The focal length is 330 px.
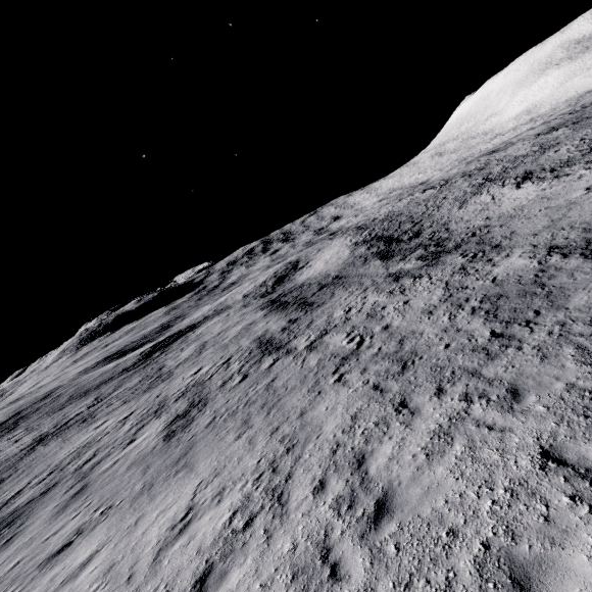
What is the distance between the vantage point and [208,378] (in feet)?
76.6

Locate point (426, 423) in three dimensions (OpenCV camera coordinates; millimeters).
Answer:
(3236, 3164, 7928)

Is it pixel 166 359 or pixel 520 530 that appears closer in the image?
pixel 520 530

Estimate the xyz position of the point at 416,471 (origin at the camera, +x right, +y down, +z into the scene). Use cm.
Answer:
(249, 360, 654)

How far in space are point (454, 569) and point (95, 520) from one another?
1297 cm

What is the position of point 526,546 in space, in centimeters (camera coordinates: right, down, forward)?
(311, 339, 423)

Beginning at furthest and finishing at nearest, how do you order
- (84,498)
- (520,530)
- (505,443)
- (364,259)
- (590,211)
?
1. (364,259)
2. (590,211)
3. (84,498)
4. (505,443)
5. (520,530)

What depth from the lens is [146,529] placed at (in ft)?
31.8

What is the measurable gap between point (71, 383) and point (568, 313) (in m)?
62.0

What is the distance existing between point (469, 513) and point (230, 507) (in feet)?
20.1

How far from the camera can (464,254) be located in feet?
74.6

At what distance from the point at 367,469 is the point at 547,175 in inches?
1705

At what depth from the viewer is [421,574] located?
4.58 m

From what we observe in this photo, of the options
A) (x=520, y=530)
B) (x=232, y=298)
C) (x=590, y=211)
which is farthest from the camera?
(x=232, y=298)

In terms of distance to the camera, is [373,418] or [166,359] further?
[166,359]

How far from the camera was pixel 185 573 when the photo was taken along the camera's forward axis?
715cm

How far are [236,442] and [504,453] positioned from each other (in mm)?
9342

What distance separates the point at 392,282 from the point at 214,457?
17731mm

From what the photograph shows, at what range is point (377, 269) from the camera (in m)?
32.6

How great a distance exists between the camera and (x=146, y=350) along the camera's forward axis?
50.1m

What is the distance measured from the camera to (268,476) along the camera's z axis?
29.8 ft

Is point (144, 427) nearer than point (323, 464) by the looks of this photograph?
No

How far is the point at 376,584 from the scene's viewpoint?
15.6 ft
